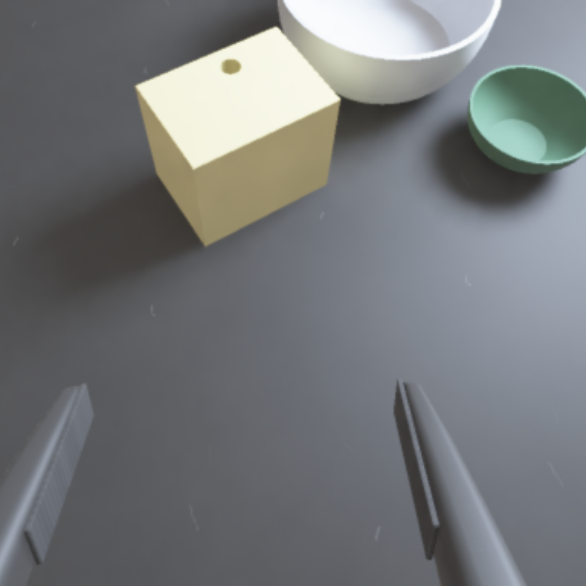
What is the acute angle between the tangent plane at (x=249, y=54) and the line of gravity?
90°.

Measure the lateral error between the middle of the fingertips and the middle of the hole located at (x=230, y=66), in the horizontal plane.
21 cm.

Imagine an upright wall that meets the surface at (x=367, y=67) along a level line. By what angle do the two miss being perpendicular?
88°.

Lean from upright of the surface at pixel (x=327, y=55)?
3°.

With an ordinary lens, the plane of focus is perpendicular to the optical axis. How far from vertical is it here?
64°.

